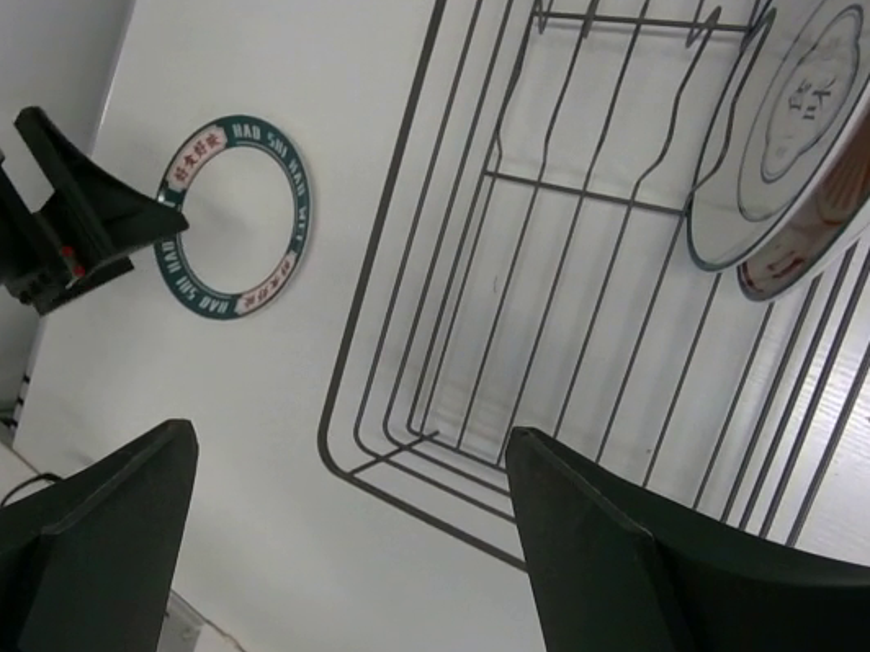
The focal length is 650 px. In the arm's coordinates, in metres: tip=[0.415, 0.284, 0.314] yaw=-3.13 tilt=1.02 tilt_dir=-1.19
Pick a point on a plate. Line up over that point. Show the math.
Plate: at (792, 108)
Going straight down, the gripper lands at: (593, 401)
Gap right in the picture ≈ 0.113 m
Gap up in the picture ≈ 0.147 m
Picture right, in the arm's axes = (cos(yaw), sin(yaw)) = (cos(-3.13), sin(-3.13)) = (-1.000, -0.012)
Picture up, in the arm's axes = (-sin(yaw), cos(yaw)) = (0.012, -1.000)
Move = gap right × picture right + gap up × picture up = 0.113 × (-1.000, -0.012) + 0.147 × (0.012, -1.000) = (-0.111, -0.148) m
Goal = tip + move = (0.415, 0.284) + (-0.111, -0.148) = (0.304, 0.136) m
Length of the move = √((-0.111)² + (-0.148)²) = 0.185 m
Lined up already (within 0.02 m)? 0.185 ≥ 0.02, so no
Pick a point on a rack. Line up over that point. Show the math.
Rack: at (533, 293)
Going straight down, the gripper lands at: (593, 401)
Gap right in the picture ≈ -0.037 m
Gap up in the picture ≈ 0.075 m
Picture right, in the arm's axes = (cos(yaw), sin(yaw)) = (cos(-3.13), sin(-3.13)) = (-1.000, -0.012)
Picture up, in the arm's axes = (-sin(yaw), cos(yaw)) = (0.012, -1.000)
Move = gap right × picture right + gap up × picture up = -0.037 × (-1.000, -0.012) + 0.075 × (0.012, -1.000) = (0.038, -0.075) m
Goal = tip + move = (0.415, 0.284) + (0.038, -0.075) = (0.453, 0.209) m
Length of the move = √(0.038² + (-0.075)²) = 0.084 m
Lined up already (within 0.02 m)? 0.084 ≥ 0.02, so no
